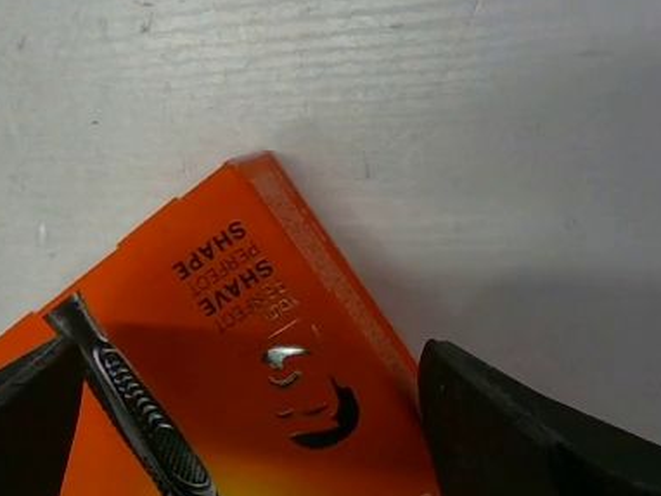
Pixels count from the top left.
Who's closer to the camera, the surface at [85, 170] or the surface at [353, 370]? The surface at [353, 370].
Depth to the surface at [597, 431], please. A rough figure will do. 0.09m.
So how far away from us is the surface at [87, 2] in this picture? A rough figure will do. 0.17m.
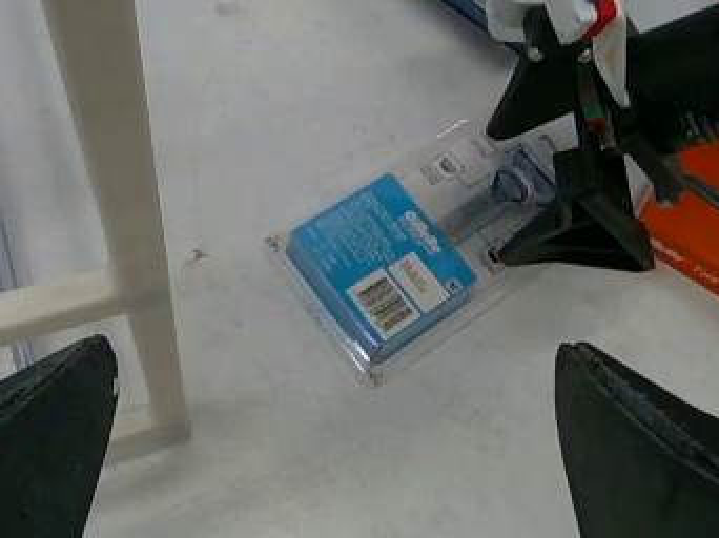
Depth to the surface at [127, 425], please. A rough figure will do. 0.39m.
So how far away from us is the surface at [339, 440] in this picture? A rough figure will do. 0.42m.
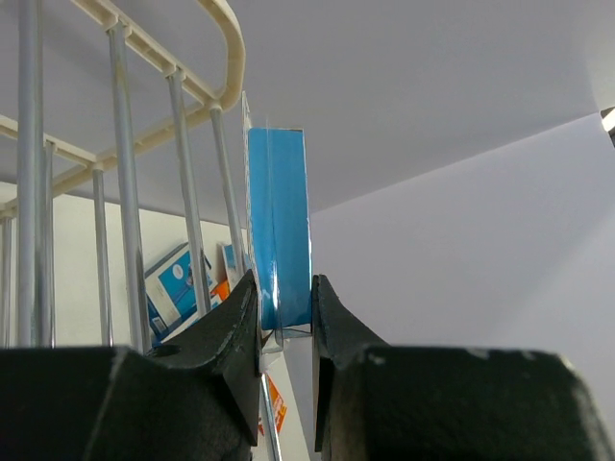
Depth to the surface at [375, 302], please. A rough figure will do. 1.06m.
So how far away from us is the surface at [68, 279] in this picture? A rough figure will do. 0.55m.
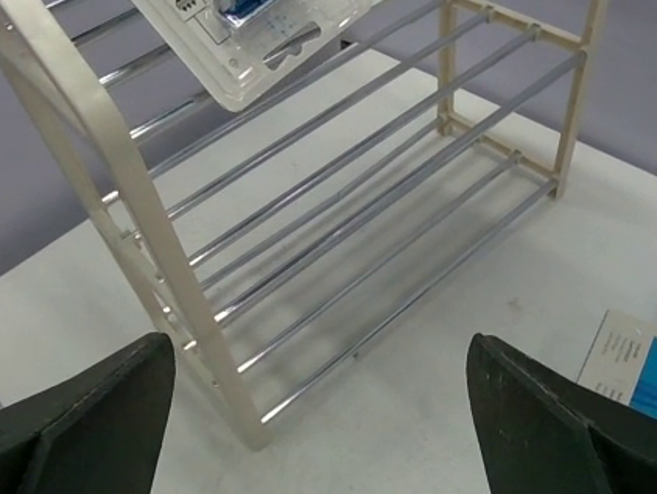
Depth to the surface at [100, 204], please. A rough figure will do. 0.51m.
So how far away from us is the surface at [330, 432] in this picture? A rough figure will do. 0.56m.
